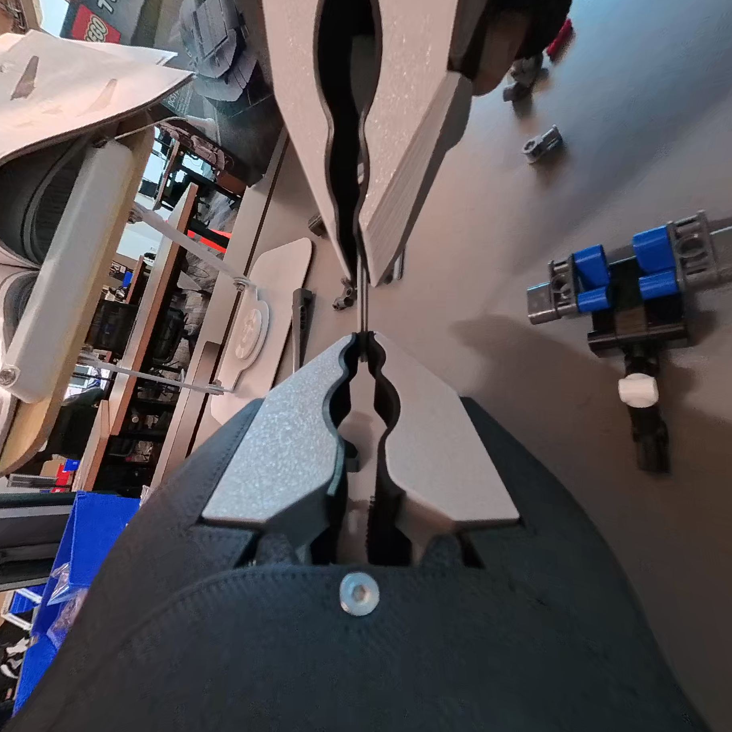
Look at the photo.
Checking: how far is the spot at pixel (194,341) from my camera right now? Answer: 3273mm from the camera.
Checking: how far is the spot at pixel (303,121) from my camera right now? Answer: 103mm from the camera.
Checking: how far is the spot at pixel (324,147) from my camera right now? Answer: 102mm from the camera.
